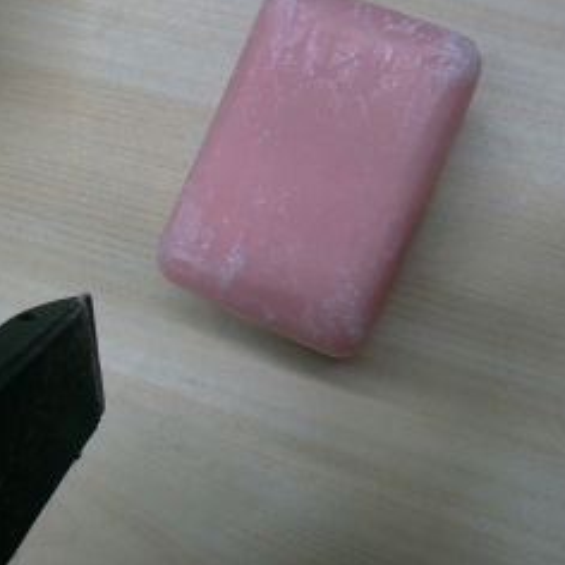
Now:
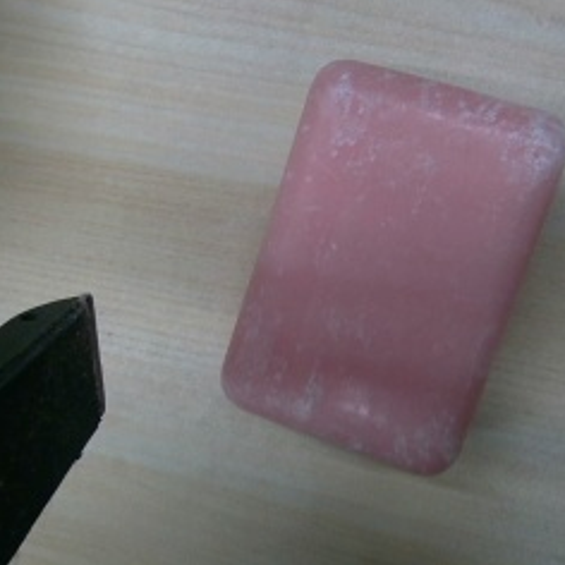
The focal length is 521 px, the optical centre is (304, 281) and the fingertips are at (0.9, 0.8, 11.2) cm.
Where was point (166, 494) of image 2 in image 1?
[108, 398]
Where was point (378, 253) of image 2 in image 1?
[304, 140]
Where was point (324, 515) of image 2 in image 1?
[245, 416]
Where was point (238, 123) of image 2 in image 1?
[206, 51]
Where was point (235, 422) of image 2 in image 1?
[171, 322]
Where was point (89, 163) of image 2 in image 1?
[70, 79]
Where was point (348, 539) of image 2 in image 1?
[265, 441]
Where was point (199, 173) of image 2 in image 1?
[167, 93]
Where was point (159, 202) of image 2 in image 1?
[127, 117]
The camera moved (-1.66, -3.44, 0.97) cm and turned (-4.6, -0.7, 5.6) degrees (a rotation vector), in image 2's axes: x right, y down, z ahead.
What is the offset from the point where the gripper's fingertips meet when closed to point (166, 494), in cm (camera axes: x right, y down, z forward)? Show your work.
Same point in image 1: (108, 398)
Lens distortion: small
With the camera's turn undone = (108, 398) rotated by (4.6, 0.7, -5.6) degrees = (128, 372)
Disparity in y = 372 - 494 = -122 px
Pixels from centre = 372 - 281 = 91 px
Depth = (focal length * move down - pixels from centre * move ahead) / disparity = (521 * (-3.44) - 91 * 0.97) / (-122) = (-1792.24 - 88.27) / (-122) = -1880.51 / (-122) = 15.4 cm
Right of the camera = (x - centre x) * depth / focal length = (166 - 304) * 15.4 / 521 = -4.1 cm
Down from the camera = (y - centre y) * depth / focal length = (494 - 281) * 15.4 / 521 = 6.3 cm
Offset = (right, down, depth) - fingertips = (-4.1, 6.3, 15.4) - (0.9, 0.8, 11.2) = (-5.0, 5.5, 4.2) cm
If I closed now, would that point be between the fingertips? no
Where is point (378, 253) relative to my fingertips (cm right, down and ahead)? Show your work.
Same point in image 1: (304, 140)
Lens distortion: small
With the camera's turn undone = (304, 140) rotated by (4.6, 0.7, -5.6) degrees = (294, 94)
Disparity in y = 94 - 253 = -159 px
Pixels from centre = 94 - 281 = -187 px
Depth = (focal length * move down - pixels from centre * move ahead) / disparity = (521 * (-3.44) - (-187) * 0.97) / (-159) = (-1792.24 - (-181.39)) / (-159) = -1610.85 / (-159) = 10.1 cm
Right of the camera = (x - centre x) * depth / focal length = (378 - 304) * 10.1 / 521 = 1.4 cm
Down from the camera = (y - centre y) * depth / focal length = (253 - 281) * 10.1 / 521 = -0.5 cm
Offset = (right, down, depth) - fingertips = (1.4, -0.5, 10.1) - (0.9, 0.8, 11.2) = (0.5, -1.3, -1.1) cm
If I closed now, would that point be between the fingertips? maybe
